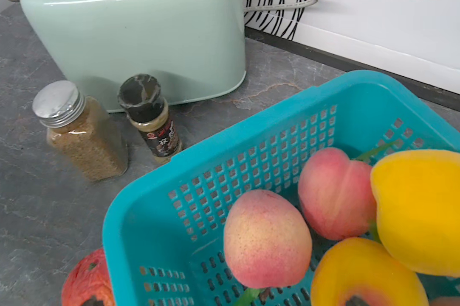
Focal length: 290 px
Someone behind the camera is looking at the yellow-orange peach at 440,220. Which way should they turn their head to see the green leaf at 250,294, left or right?
1: right 2: left
Answer:
2
Suppose this photo were printed on window glass so it reads correctly from indoors. Seen from outdoors, is the yellow-orange peach at 440,220 to the right or left of the green leaf at 250,294?
1: left 2: right
Answer:
1
